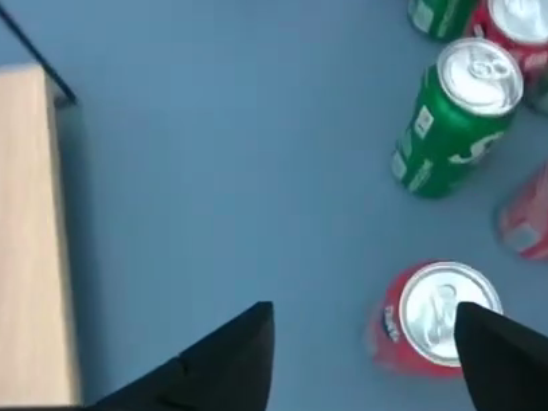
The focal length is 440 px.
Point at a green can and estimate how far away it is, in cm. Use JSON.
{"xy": [469, 100], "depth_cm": 25.7}
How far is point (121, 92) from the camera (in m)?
0.390
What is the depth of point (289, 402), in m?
0.322
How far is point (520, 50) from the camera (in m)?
0.280
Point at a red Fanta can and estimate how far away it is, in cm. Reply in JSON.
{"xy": [523, 24], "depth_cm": 28.0}
